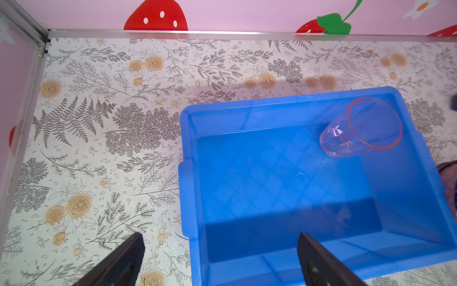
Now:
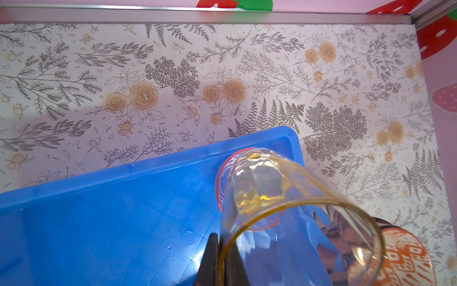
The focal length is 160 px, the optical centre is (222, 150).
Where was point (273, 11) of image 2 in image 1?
[350, 34]
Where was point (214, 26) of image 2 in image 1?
[311, 41]
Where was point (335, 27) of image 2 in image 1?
[404, 43]
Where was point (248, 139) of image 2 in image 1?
[365, 91]
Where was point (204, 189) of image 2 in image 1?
[310, 144]
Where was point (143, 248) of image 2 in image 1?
[268, 178]
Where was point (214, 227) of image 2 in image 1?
[319, 174]
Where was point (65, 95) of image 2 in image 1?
[222, 76]
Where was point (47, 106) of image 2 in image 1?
[212, 82]
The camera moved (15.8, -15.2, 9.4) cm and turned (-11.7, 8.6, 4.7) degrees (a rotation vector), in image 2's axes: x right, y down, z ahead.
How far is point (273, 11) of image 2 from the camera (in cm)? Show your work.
In image 1: (350, 34)
Lens distortion: small, but non-square pixels can throw off triangulation
Depth by eye ~ 32.1 cm
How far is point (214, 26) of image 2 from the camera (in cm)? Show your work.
In image 1: (311, 41)
Lens distortion: small, but non-square pixels can throw off triangulation
Depth by eye ~ 27.9 cm
